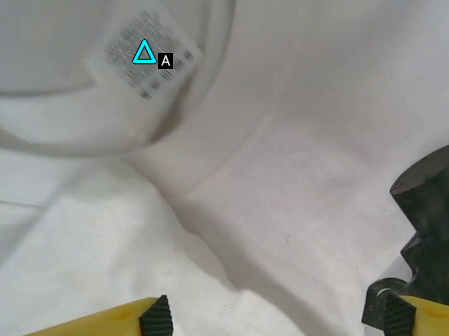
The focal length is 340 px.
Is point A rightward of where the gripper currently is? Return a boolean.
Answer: false
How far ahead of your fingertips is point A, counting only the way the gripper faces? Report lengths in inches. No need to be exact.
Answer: 3 inches
